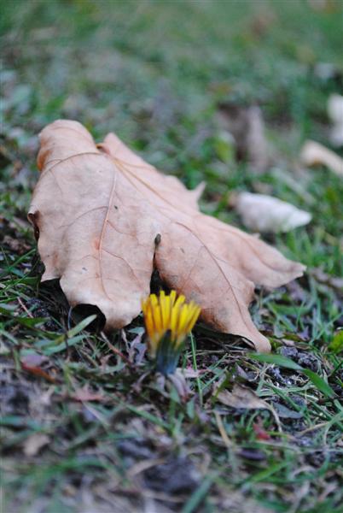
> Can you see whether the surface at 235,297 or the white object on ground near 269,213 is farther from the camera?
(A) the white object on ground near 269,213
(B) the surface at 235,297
A
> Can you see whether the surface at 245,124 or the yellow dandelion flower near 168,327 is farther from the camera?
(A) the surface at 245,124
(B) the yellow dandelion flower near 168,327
A
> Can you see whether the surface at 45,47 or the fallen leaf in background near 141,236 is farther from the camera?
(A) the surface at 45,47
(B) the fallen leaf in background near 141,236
A
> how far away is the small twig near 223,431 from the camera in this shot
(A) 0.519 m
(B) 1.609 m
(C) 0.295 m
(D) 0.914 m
C
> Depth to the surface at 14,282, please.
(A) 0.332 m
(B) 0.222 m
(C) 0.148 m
A
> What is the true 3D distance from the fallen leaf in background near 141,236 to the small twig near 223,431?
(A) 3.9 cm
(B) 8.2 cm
B
